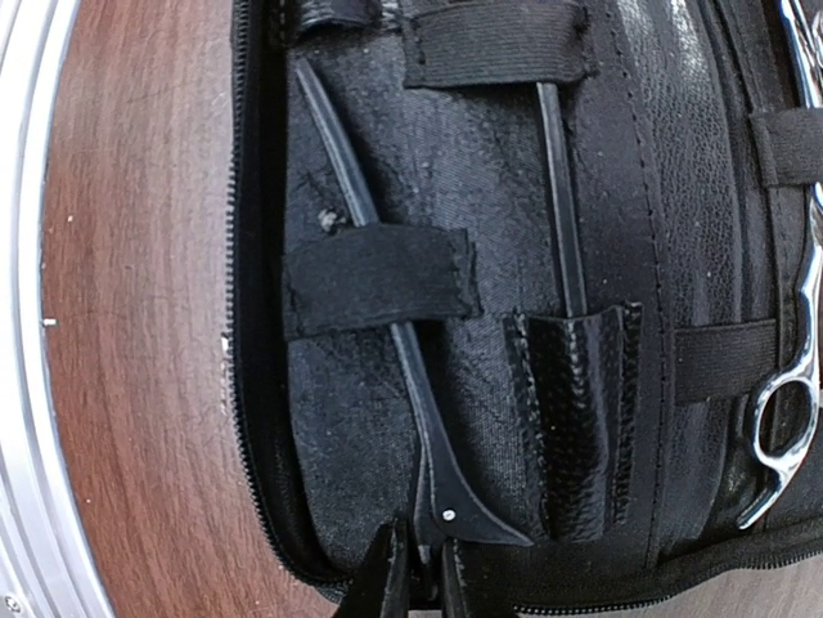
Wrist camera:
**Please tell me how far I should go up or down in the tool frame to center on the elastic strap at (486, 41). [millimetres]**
Move 105 mm up.

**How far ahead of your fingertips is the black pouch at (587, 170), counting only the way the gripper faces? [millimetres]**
I'd say 24 mm.

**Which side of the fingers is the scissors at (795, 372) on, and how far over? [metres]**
Estimate: 0.090 m to the right.

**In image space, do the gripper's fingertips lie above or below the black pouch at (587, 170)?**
The gripper's fingertips appear below the black pouch at (587, 170) in the camera image.

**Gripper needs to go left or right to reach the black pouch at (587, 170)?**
right

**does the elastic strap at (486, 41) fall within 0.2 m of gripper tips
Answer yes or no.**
yes

